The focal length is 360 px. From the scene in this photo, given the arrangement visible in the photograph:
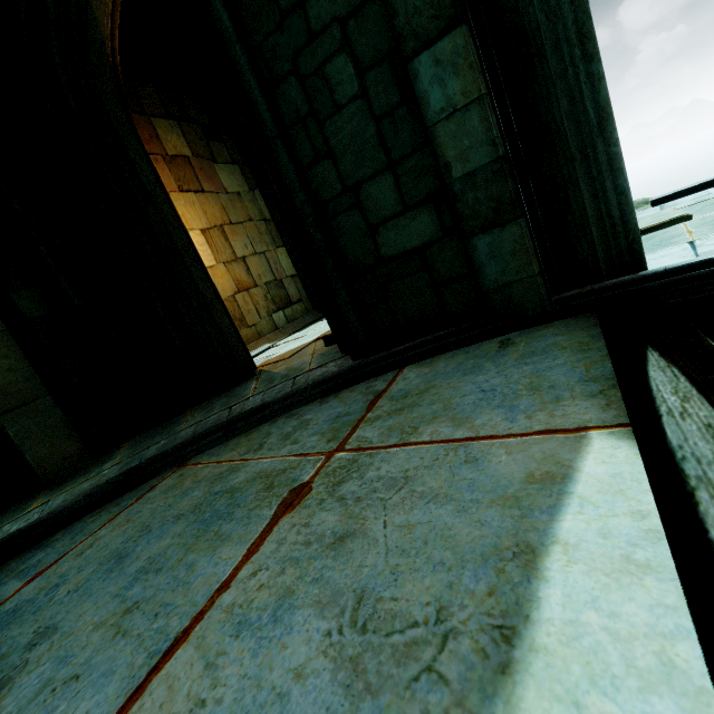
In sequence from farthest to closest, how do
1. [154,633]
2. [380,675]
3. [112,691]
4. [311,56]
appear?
[311,56] > [154,633] > [112,691] > [380,675]

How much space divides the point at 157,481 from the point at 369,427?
1.86m

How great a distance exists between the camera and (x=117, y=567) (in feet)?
5.97

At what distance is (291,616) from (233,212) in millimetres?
8628

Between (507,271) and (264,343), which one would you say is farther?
(264,343)

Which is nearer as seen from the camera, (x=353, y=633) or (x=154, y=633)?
(x=353, y=633)

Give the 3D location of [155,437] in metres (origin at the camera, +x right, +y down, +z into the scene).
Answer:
(-2.28, 0.91, 4.04)

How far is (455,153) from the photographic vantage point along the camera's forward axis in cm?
241

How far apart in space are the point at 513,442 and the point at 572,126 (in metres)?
2.17

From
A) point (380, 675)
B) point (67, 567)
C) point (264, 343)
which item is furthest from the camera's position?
point (264, 343)

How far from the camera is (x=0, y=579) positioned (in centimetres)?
228

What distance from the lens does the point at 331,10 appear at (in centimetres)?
245

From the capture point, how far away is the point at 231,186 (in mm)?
8328

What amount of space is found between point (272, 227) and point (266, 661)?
9405 mm

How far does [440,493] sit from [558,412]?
637 mm

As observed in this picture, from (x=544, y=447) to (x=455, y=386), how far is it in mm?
862

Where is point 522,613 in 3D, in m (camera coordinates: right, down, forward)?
(0.39, 0.61, 0.85)

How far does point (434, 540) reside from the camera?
1154 millimetres

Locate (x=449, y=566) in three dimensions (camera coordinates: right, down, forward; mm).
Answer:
(269, 612, 1045)

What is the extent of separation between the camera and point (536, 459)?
4.31ft

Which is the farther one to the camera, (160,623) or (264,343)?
(264,343)

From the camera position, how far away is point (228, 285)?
764 centimetres

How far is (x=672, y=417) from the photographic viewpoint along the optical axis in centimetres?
147
